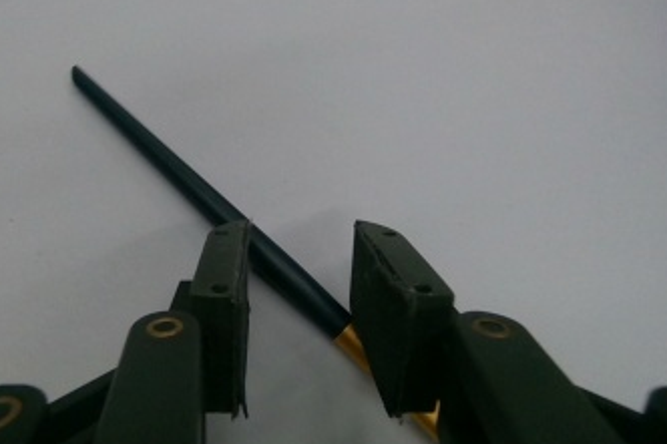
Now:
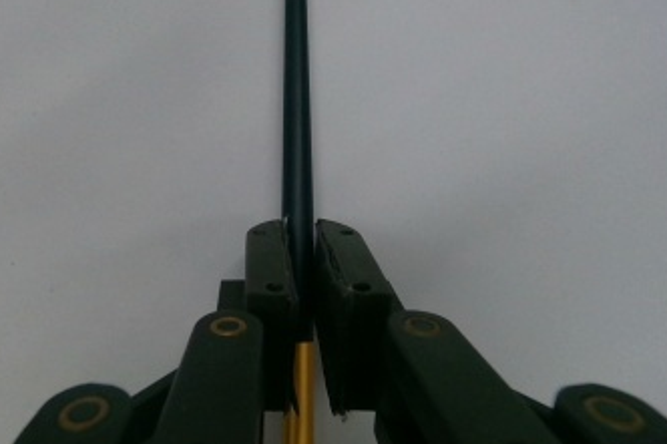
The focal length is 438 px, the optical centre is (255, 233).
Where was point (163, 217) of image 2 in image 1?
[172, 223]
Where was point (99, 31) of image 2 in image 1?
[163, 67]
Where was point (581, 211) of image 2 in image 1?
[559, 312]
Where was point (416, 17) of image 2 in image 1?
[427, 124]
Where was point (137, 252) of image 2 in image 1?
[137, 247]
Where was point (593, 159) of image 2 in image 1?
[570, 269]
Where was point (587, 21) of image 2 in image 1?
[564, 161]
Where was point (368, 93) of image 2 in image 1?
[379, 168]
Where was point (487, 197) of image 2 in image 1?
[474, 278]
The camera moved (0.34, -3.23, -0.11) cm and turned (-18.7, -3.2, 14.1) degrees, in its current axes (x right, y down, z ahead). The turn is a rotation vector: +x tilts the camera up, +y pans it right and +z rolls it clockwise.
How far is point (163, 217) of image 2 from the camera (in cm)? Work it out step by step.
Match in image 1: (172, 223)
Lens distortion: small
Without the rotation = (172, 223) rotated by (18.7, 3.2, -14.1) degrees = (175, 95)
Shift in y = 95 - 217 = -122 px
Pixels from centre = 95 - 233 = -138 px
Depth = (focal length * move down - pixels from centre * move ahead) / shift = (438 * (-3.23) - (-138) * (-0.11)) / (-122) = (-1414.74 - 15.18) / (-122) = -1429.92 / (-122) = 11.7 cm
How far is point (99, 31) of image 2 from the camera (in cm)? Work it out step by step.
Match in image 1: (163, 67)
Lens distortion: small
Without the rotation = (163, 67) rotated by (18.7, 3.2, -14.1) degrees = (109, -89)
Shift in y = -89 - 31 = -120 px
Pixels from centre = -89 - 233 = -322 px
Depth = (focal length * move down - pixels from centre * move ahead) / shift = (438 * (-3.23) - (-322) * (-0.11)) / (-120) = (-1414.74 - 35.42) / (-120) = -1450.16 / (-120) = 12.1 cm
